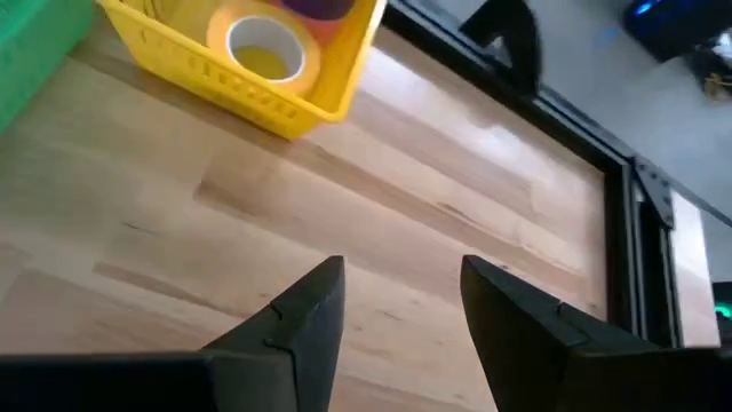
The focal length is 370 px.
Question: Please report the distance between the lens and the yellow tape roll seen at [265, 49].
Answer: The camera is separated from the yellow tape roll seen at [265, 49] by 21.7 centimetres.

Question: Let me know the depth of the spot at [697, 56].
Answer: From where the picture was taken, the spot at [697, 56] is about 287.2 centimetres away.

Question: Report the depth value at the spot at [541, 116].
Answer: The z-distance from the camera to the spot at [541, 116] is 33.0 centimetres.

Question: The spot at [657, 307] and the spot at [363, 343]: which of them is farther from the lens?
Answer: When the spot at [657, 307] and the spot at [363, 343] are compared by camera distance, the farther is the spot at [657, 307].

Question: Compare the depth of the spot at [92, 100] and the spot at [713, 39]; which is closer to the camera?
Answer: Comparing the spot at [92, 100] and the spot at [713, 39], the smaller distance from the camera belongs to the spot at [92, 100].

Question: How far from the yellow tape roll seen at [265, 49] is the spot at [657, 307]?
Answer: The direct distance between the spot at [657, 307] and the yellow tape roll seen at [265, 49] works out to 36.8 centimetres.

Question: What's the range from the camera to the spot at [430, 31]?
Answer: The spot at [430, 31] is at a depth of 28.4 centimetres.

